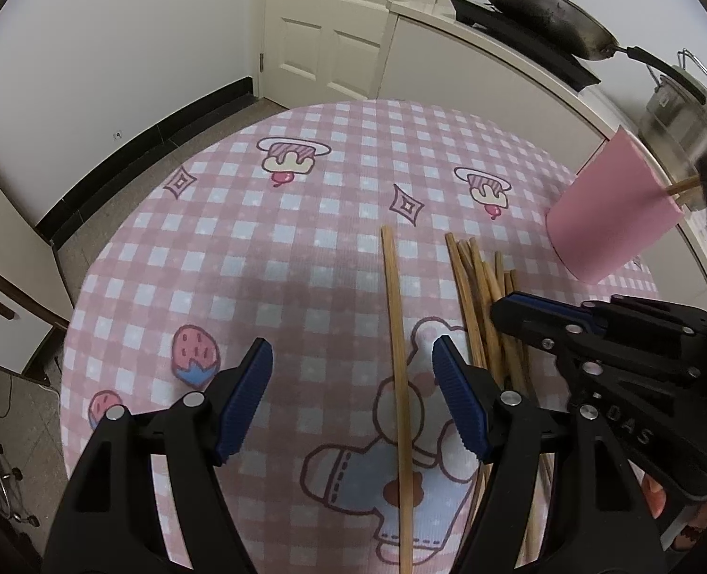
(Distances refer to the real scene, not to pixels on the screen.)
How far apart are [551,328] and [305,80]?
142.5cm

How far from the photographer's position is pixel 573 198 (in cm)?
16.9

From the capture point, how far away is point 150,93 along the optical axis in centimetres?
84.8

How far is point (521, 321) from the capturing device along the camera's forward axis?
0.123 metres

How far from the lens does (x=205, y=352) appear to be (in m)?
0.126

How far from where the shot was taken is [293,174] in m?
0.181

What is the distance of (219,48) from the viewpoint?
944mm

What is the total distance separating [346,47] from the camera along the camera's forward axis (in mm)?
854

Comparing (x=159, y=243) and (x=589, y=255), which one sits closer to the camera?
(x=159, y=243)

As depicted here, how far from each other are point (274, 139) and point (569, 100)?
1.323 feet

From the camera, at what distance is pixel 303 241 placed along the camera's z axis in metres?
0.160

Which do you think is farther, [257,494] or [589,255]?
[589,255]

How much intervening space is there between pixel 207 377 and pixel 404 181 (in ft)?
0.569

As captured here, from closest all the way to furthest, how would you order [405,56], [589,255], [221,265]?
[221,265] → [589,255] → [405,56]

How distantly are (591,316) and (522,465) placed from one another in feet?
0.316

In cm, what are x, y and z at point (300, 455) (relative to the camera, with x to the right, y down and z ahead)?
(-2.3, 7.6, 11.4)

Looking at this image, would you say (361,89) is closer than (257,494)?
No

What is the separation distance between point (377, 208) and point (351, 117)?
0.341ft

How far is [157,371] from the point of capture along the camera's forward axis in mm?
116

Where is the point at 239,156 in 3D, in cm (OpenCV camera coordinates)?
(-8.1, -9.2, 18.2)

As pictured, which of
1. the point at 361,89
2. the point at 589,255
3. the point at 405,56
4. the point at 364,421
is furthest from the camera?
the point at 361,89

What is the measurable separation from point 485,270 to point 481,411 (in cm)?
10.8

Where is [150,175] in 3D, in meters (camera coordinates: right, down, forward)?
(-0.912, -0.481, 1.008)
